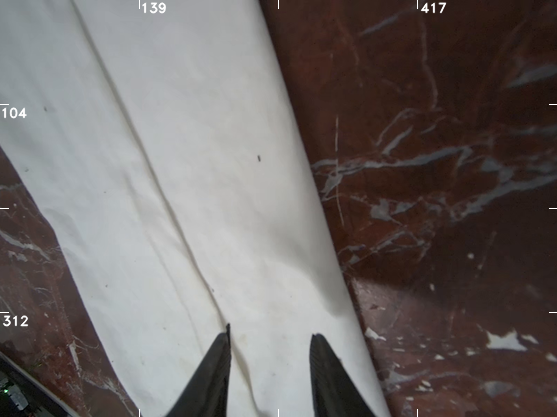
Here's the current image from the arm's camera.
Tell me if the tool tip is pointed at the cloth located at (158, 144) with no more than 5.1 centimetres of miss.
No
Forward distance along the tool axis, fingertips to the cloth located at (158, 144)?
I'd say 5.8 centimetres.
